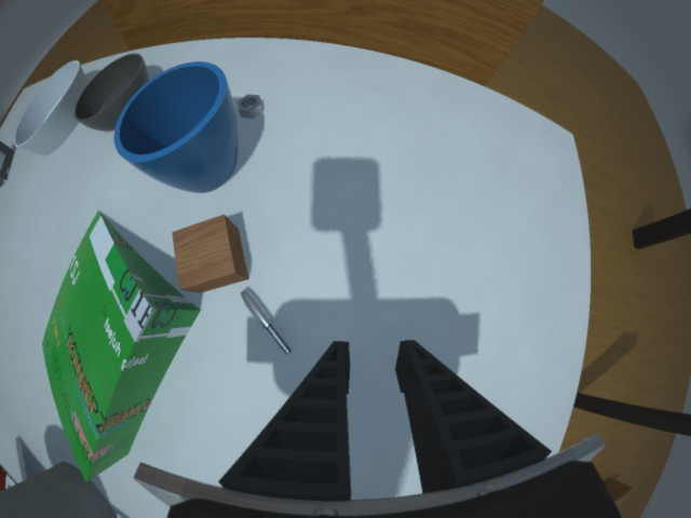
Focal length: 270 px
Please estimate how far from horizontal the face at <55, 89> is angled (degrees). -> 79 deg
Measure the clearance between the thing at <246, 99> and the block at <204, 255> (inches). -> 3.2 in
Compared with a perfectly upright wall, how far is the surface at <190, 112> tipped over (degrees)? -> 11 deg
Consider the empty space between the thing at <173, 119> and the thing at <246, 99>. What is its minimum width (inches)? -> 0.7 in
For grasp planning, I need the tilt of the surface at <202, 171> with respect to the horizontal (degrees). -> 81 deg
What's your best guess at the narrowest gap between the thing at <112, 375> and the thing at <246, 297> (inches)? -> 1.1 in
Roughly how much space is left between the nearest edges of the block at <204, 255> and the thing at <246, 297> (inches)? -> 0.2 in
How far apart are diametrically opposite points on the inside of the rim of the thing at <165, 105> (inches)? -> 2.2 in
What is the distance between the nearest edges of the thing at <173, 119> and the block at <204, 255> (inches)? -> 0.9 in
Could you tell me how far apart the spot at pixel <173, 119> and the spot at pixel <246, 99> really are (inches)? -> 2.1 in
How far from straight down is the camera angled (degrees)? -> 11 deg
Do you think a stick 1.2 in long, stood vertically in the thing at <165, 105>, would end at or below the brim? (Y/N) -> Y
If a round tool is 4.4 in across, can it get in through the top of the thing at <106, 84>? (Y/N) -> N
